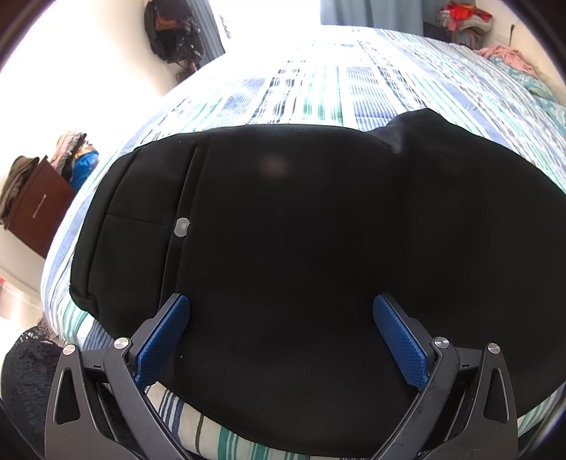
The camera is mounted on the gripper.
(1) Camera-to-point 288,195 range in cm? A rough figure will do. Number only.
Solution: 11
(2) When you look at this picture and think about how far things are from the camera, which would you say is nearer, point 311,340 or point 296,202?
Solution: point 311,340
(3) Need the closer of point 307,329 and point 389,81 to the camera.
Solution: point 307,329
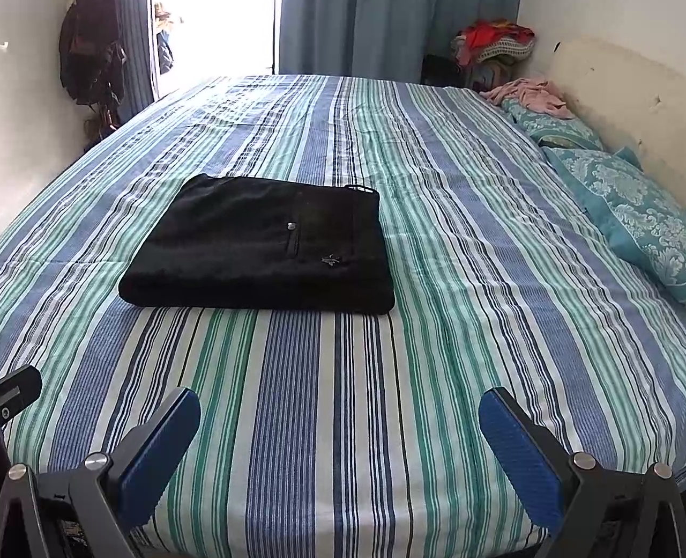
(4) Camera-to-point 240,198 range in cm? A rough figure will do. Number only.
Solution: 43
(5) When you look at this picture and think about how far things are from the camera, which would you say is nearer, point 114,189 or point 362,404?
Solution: point 362,404
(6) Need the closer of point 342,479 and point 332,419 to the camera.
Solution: point 342,479
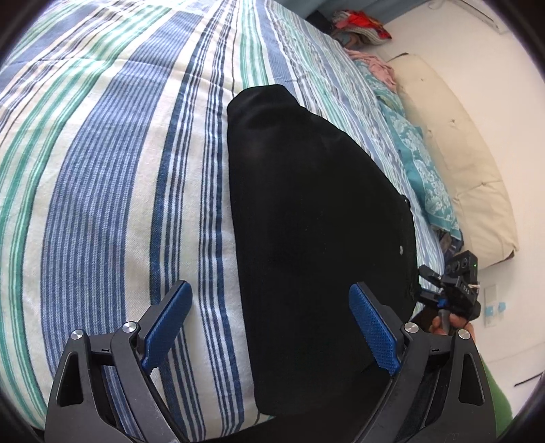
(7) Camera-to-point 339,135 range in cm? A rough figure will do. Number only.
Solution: 19
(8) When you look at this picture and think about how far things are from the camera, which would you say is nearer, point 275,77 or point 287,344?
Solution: point 287,344
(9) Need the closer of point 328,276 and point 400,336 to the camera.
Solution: point 400,336
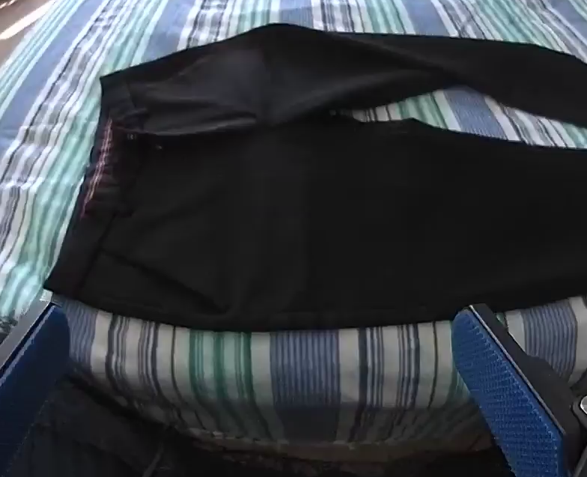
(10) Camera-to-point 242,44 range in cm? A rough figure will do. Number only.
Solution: 60
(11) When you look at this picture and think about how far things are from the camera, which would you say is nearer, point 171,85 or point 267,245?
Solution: point 267,245
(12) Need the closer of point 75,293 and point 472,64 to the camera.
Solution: point 75,293
